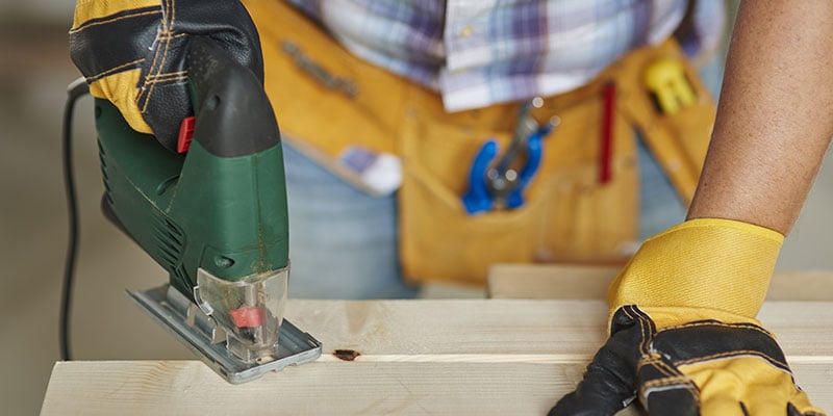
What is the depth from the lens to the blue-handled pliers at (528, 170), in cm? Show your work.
Edges: (550, 124), (468, 213)
Physical size across the view ≈ 10.0 cm
Size in the image = √((550 - 468)² + (213 - 124)²) = 121 px
Focal length ≈ 1860 px
Depth = focal length · physical size / size in the image = 1860 · 10.0 / 121 = 153.7 cm
